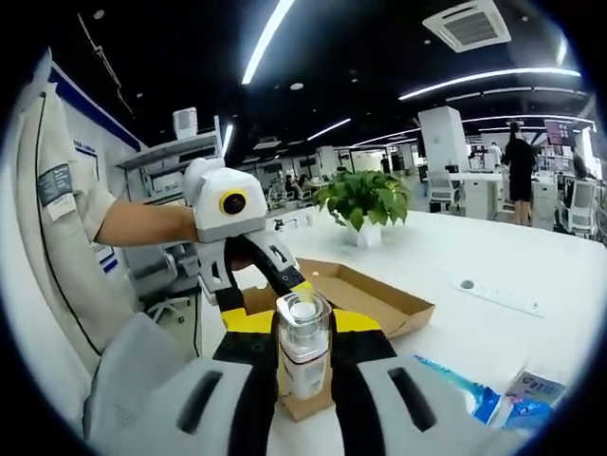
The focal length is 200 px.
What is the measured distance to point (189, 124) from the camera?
1924 millimetres

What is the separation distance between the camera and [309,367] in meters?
0.105

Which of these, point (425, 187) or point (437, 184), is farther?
point (425, 187)

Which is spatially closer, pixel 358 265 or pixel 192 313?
pixel 358 265

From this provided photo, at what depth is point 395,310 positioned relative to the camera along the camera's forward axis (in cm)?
35.7

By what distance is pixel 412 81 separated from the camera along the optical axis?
8.557ft

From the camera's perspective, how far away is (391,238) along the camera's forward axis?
0.769 meters

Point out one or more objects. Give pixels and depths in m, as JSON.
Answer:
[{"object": "box", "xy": [365, 296], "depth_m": 0.414}, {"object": "green potted plant", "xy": [363, 204], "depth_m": 0.677}]

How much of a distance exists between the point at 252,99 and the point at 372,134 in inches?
149.66

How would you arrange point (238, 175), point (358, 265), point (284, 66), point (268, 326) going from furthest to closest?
1. point (284, 66)
2. point (358, 265)
3. point (238, 175)
4. point (268, 326)

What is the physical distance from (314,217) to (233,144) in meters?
5.091

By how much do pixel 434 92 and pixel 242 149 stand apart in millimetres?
5726

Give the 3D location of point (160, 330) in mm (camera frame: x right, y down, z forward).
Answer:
(-273, 201, 266)

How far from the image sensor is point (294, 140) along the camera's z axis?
18.695 feet

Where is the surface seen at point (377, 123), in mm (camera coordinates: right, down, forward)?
(2186, -3057, 5205)

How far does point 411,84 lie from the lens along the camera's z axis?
8.990 ft

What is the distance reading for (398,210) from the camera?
2.135 ft

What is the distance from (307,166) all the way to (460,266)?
5.982 m
